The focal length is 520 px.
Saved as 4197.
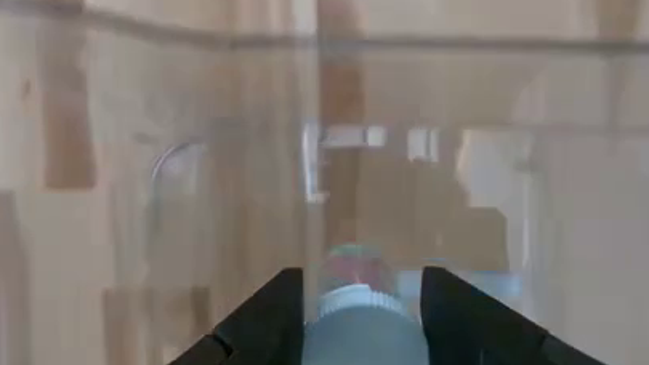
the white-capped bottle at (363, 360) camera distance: 9.3 centimetres.
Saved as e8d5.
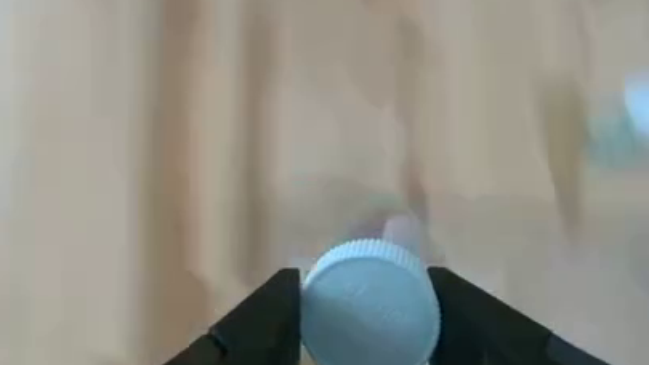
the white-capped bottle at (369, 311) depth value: 9.2 centimetres.
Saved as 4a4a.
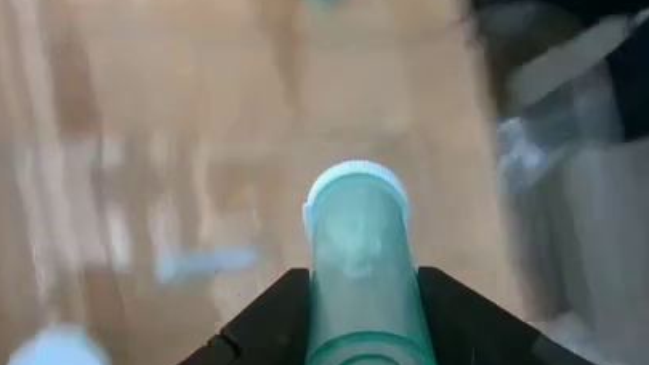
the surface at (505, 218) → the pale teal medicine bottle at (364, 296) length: 23.1 centimetres.
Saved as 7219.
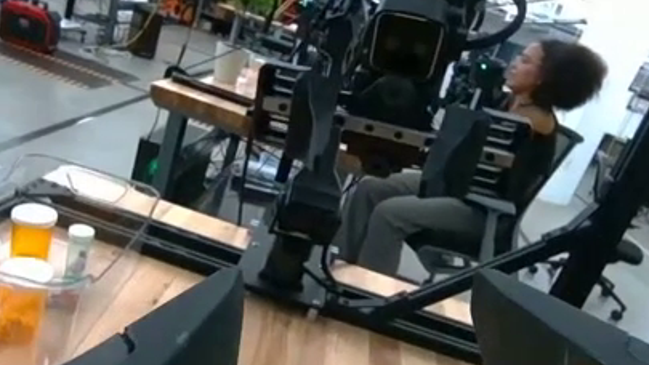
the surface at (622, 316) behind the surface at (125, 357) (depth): 327.3 centimetres.
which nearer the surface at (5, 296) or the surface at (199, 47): The surface at (5, 296).
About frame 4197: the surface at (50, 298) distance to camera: 19.5 centimetres.
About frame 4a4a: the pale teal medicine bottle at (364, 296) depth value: 8.7 centimetres.
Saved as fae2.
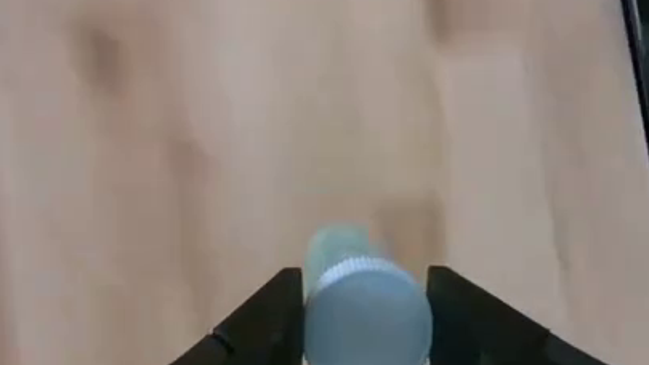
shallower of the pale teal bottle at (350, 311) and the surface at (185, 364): The surface at (185, 364).
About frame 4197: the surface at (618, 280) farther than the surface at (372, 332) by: 9.2 centimetres.
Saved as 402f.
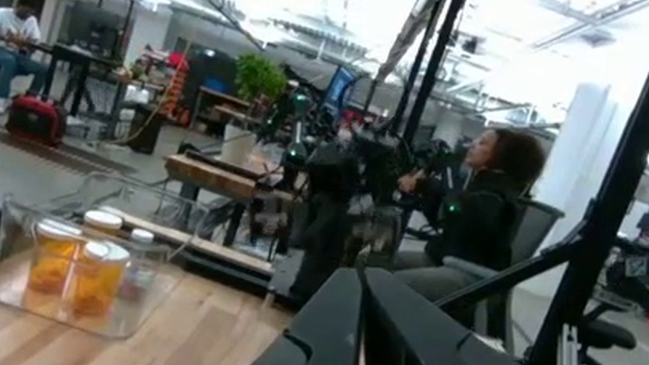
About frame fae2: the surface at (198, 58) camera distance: 23.0 centimetres.
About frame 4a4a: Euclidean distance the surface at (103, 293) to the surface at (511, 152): 23.5 centimetres.
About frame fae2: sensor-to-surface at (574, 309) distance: 22.8 centimetres.
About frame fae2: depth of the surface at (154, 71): 22.9 centimetres.
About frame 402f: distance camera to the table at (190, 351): 53.9 centimetres.
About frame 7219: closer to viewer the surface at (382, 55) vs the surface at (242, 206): The surface at (382, 55).
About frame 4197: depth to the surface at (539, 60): 18.7 centimetres.
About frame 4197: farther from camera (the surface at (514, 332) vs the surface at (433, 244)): The surface at (433, 244).
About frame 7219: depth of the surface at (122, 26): 529.8 centimetres.
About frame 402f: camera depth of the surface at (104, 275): 50.0 centimetres.
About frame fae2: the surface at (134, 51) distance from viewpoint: 22.9 centimetres.
